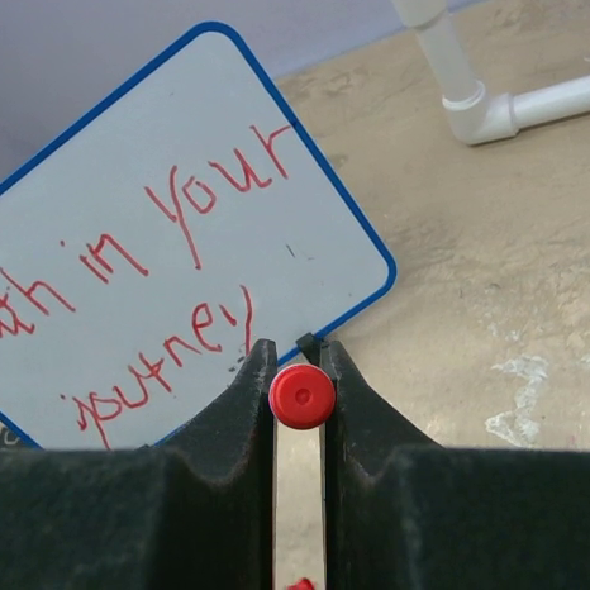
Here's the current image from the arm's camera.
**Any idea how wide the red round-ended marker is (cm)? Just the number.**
1.1

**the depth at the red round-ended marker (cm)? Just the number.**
8.7

